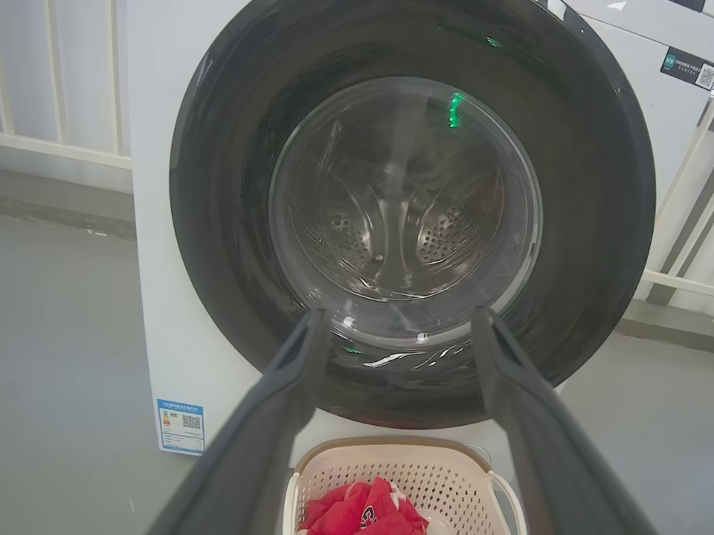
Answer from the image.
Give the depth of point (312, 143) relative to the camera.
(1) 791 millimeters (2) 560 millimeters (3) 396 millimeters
3
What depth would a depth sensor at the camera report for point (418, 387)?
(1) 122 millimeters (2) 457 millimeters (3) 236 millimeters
2
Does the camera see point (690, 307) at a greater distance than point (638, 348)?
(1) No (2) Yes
2
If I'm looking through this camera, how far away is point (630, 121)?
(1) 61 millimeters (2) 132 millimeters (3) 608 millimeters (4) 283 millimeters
4
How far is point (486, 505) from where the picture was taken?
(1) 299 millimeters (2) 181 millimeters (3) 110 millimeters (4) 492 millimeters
4
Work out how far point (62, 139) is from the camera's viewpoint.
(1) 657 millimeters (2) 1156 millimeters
2
